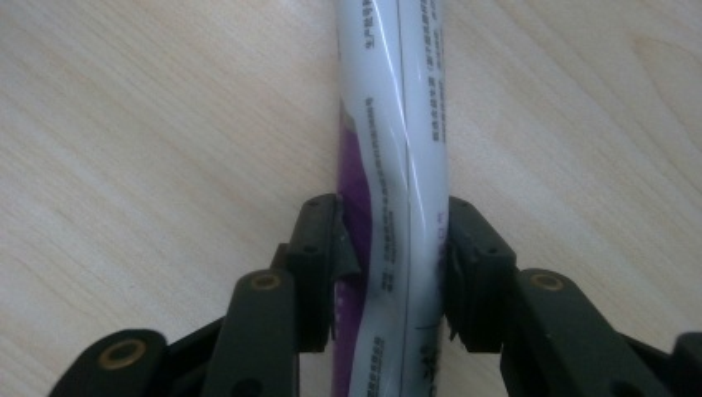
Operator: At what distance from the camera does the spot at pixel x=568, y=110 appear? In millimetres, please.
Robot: Roughly 118 millimetres
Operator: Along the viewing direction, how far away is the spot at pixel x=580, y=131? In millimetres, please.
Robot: Roughly 119 millimetres
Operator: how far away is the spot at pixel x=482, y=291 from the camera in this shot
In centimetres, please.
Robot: Roughly 7.4 centimetres
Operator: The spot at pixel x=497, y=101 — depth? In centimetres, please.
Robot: Roughly 11.8 centimetres
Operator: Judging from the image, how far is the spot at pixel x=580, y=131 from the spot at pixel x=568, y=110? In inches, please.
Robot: Roughly 0.3 inches
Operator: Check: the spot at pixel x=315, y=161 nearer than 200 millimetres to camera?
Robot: Yep
